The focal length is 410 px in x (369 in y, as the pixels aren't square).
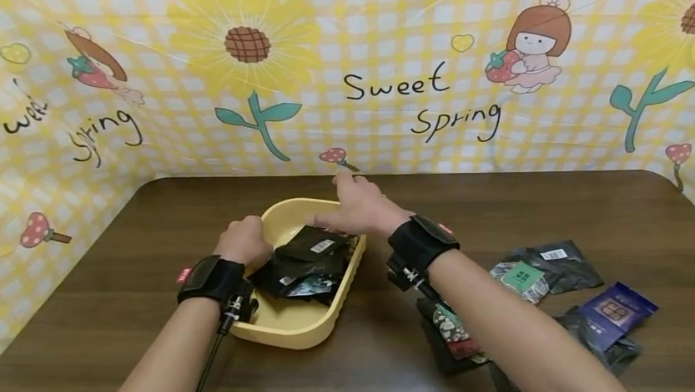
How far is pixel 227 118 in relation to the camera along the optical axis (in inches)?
25.88

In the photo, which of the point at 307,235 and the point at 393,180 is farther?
the point at 393,180

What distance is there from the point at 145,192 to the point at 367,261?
19.22 inches

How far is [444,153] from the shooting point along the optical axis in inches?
29.32

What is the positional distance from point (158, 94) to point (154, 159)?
231mm

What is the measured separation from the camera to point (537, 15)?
21.72 inches

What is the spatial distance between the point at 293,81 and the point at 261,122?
107 mm

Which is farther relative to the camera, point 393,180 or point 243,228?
point 393,180

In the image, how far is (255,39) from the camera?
533 mm

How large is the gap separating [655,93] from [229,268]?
69.6cm

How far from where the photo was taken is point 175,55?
0.552 metres

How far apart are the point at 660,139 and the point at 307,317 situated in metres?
0.684

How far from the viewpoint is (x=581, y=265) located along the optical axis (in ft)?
1.845

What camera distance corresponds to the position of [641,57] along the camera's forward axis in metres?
0.562

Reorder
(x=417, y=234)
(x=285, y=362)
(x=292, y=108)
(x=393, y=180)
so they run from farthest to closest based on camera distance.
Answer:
(x=393, y=180), (x=292, y=108), (x=285, y=362), (x=417, y=234)

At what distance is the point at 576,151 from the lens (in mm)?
709

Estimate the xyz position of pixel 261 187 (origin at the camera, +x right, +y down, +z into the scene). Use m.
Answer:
(-0.177, -0.020, 0.865)

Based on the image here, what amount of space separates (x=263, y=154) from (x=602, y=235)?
23.13 inches

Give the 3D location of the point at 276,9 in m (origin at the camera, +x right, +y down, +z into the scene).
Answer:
(-0.087, -0.256, 0.507)

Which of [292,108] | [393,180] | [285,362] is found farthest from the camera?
[393,180]

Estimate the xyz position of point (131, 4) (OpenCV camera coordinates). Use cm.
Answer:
(-25.5, -25.3, 50.3)

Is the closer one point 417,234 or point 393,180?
point 417,234

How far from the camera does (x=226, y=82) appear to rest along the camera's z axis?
0.591 meters
